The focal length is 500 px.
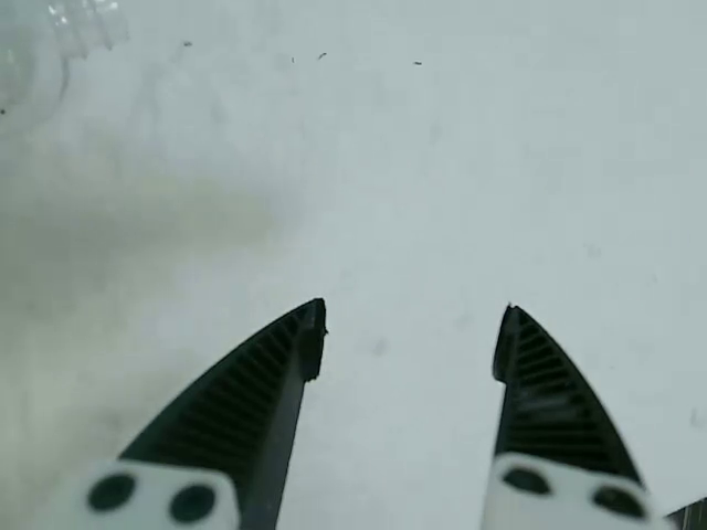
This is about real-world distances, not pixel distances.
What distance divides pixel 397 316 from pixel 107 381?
10.2cm

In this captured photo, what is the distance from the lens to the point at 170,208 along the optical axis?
0.511 feet

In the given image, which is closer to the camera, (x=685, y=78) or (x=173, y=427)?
(x=173, y=427)

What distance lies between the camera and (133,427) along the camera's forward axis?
0.157 meters

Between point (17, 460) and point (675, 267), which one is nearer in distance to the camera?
point (17, 460)

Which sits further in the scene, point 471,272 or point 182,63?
point 471,272

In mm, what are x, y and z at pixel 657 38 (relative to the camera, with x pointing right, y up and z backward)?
(142, 110, -241)

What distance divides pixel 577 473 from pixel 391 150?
134 millimetres

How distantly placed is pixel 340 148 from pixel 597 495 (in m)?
0.135

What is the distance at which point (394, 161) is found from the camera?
0.188 m

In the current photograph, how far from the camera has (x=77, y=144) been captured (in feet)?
0.470

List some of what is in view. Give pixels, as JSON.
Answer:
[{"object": "clear bottle", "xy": [77, 21]}]

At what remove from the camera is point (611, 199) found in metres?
0.240

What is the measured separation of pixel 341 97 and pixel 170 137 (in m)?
0.060

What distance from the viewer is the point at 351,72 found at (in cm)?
17.6

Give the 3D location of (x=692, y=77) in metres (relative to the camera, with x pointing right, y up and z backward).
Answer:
(0.169, 0.096, -0.256)

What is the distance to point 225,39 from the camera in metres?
0.157

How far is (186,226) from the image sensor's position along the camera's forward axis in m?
0.158
